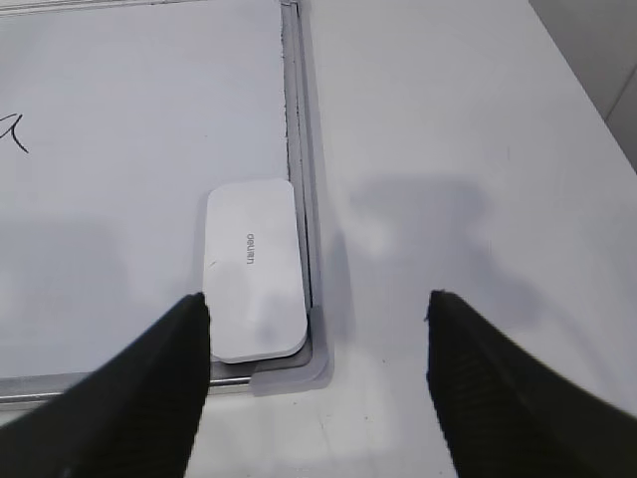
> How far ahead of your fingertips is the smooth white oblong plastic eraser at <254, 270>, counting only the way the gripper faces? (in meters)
About 0.165 m.
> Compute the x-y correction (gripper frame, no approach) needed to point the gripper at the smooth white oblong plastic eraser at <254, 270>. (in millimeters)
Left 36 mm, then down 80 mm.
